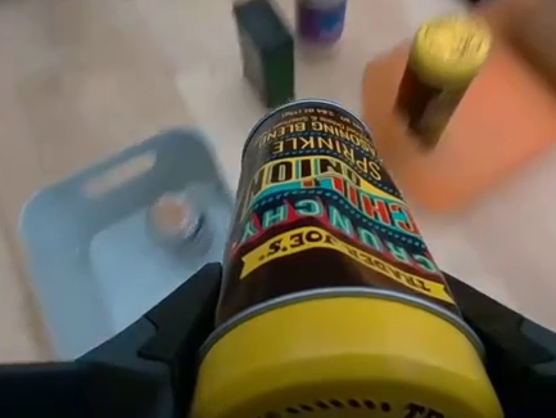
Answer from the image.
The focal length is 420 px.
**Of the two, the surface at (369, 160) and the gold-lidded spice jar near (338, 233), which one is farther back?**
the surface at (369, 160)

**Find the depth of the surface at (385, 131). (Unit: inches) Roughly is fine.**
13 in

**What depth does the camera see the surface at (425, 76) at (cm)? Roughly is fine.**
28 cm

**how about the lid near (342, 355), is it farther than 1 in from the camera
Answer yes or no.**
yes

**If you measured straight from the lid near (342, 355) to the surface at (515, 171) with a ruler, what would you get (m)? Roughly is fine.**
0.37 m

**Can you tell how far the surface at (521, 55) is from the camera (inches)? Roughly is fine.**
15 in

